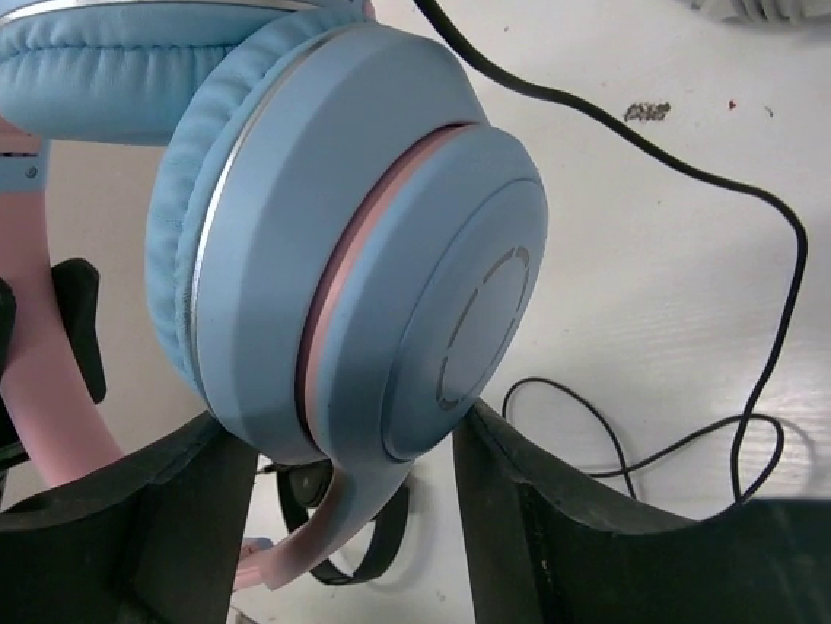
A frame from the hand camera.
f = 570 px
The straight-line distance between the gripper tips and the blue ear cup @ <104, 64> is 93 mm.
